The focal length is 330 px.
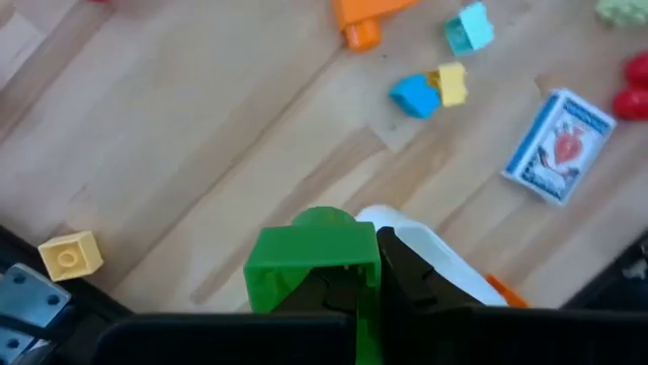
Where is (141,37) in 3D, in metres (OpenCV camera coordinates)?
(-0.146, -0.117, 0.256)

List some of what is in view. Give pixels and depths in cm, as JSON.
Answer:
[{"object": "small green block", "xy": [313, 263], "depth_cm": 7.6}, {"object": "round stud", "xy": [323, 217], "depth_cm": 10.0}]

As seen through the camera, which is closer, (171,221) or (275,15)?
(275,15)

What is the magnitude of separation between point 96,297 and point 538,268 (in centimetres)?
44.5

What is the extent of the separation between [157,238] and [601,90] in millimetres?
445

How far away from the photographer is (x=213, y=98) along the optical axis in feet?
0.898

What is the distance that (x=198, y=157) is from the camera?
28.4cm

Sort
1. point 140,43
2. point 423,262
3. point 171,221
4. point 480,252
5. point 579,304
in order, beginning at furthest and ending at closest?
1. point 579,304
2. point 480,252
3. point 171,221
4. point 140,43
5. point 423,262

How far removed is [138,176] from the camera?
28.2 cm

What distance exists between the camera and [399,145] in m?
0.304

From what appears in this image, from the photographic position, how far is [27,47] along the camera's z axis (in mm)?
248

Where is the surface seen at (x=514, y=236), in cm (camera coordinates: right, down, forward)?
(19.8, 5.4, 34.3)

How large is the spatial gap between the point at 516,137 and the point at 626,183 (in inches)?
5.64

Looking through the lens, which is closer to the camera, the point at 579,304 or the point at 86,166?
the point at 86,166

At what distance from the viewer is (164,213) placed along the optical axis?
11.51 inches

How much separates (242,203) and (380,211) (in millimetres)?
128

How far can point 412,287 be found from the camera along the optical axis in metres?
0.067

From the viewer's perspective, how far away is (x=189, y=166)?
28.5 cm
